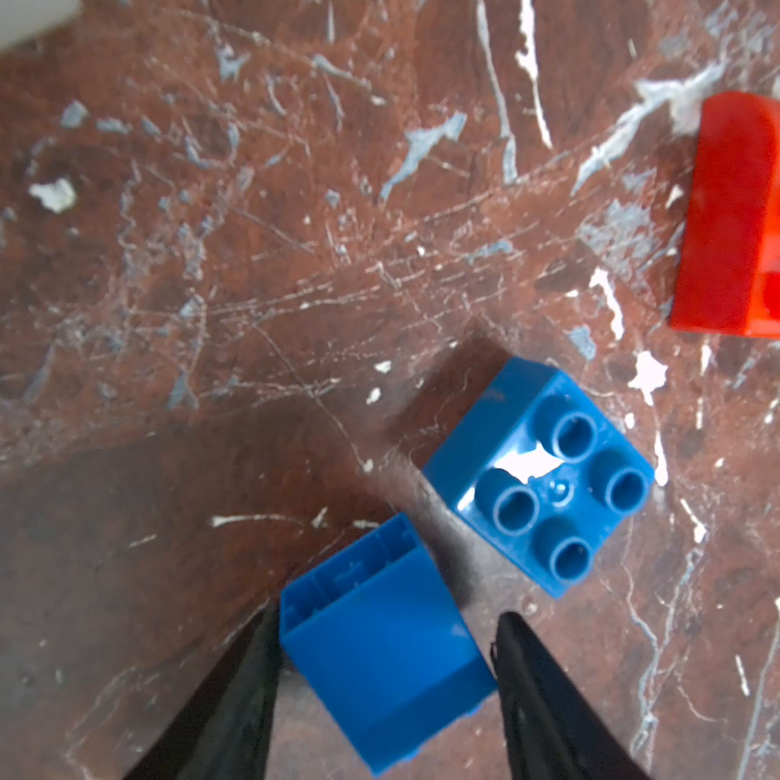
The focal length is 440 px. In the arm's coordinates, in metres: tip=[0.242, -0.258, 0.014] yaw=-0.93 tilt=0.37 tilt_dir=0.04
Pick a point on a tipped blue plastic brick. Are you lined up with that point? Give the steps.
Tipped blue plastic brick: at (381, 647)
Spot straight below the gripper: (383, 641)
Offset right in the image ≈ -0.001 m
Offset up in the image ≈ 0.005 m
Image right, in the arm's axes = (cos(yaw), sin(yaw)) = (cos(-0.93), sin(-0.93)) = (0.598, -0.802)
Image up, in the arm's axes = (-sin(yaw), cos(yaw)) = (0.802, 0.598)
Move = offset right * image right + offset up * image up = -0.001 * (0.598, -0.802) + 0.005 * (0.802, 0.598) = (0.003, 0.004) m
Target = tip + move = (0.242, -0.258) + (0.003, 0.004) = (0.245, -0.254) m
Distance to move = sqrt(0.003^2 + 0.004^2) = 0.005 m
Lined up (within 0.02 m)? 0.005 < 0.02, so yes
